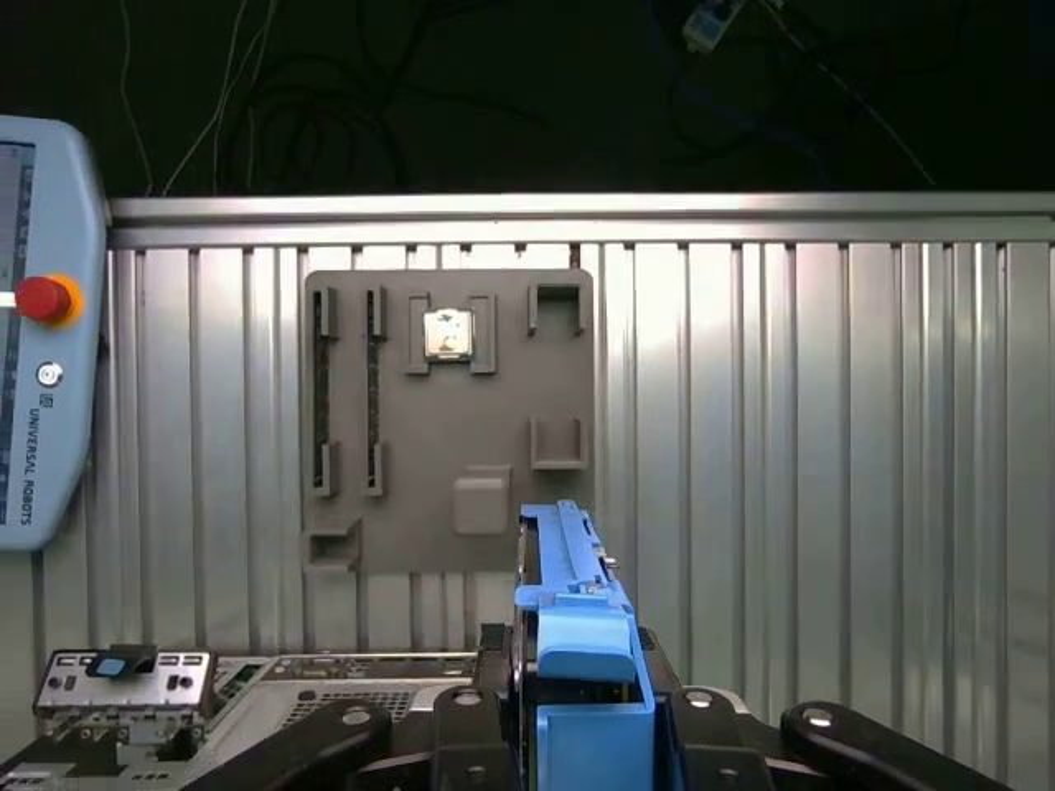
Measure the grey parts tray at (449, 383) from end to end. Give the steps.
Physical size ≈ 21.5 cm
Opposite edges: (446, 273), (449, 571)
Size in pixels = √((449 − 446)² + (571 − 273)²) = 298 px
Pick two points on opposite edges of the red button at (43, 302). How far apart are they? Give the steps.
Physical size ≈ 2.9 cm
Opposite edges: (43, 277), (43, 322)
Size in pixels = 322 − 277 = 45 px
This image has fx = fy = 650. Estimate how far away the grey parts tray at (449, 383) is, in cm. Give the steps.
Distance = focal length × physical size / size in pixels = 650 × 21.5 / 298 = 46.9 cm
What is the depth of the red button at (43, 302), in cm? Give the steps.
Distance = focal length × physical size / size in pixels = 650 × 2.9 / 45 = 41.9 cm
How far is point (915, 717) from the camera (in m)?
0.485
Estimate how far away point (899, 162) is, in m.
1.319
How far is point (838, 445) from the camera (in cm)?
48.4
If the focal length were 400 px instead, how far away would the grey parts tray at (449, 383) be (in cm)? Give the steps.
Distance = focal length × physical size / size in pixels = 400 × 21.5 / 298 = 28.9 cm
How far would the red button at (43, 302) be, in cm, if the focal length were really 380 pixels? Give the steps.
Distance = focal length × physical size / size in pixels = 380 × 2.9 / 45 = 24.5 cm
